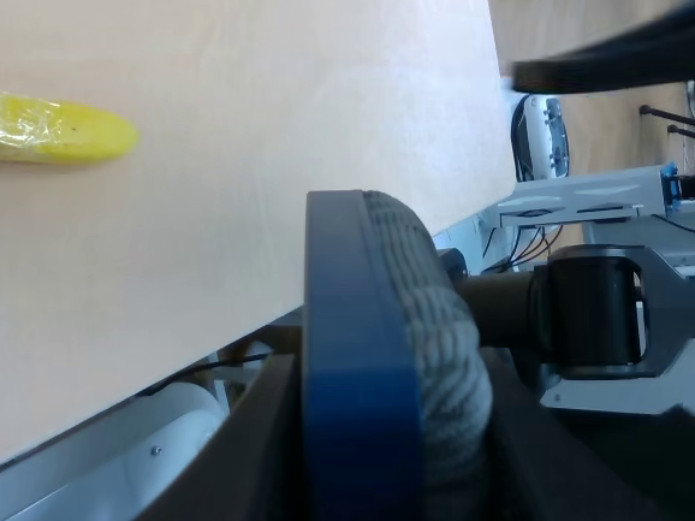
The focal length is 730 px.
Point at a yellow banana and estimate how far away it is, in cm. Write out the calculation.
Pixel: (43, 136)
Opposite edges: (44, 162), (56, 101)
Apparent size = sqrt((56 - 44)^2 + (162 - 101)^2) = 62 px
Physical size: about 3.3 cm
Distance from the camera = focal length * physical size / apparent size = 730 * 3.3 / 62 = 38.9 cm
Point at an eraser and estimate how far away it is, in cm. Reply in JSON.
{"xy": [368, 341], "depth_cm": 9.2}
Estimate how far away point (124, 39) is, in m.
0.434
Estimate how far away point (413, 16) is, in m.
0.692
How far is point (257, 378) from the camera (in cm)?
10.6
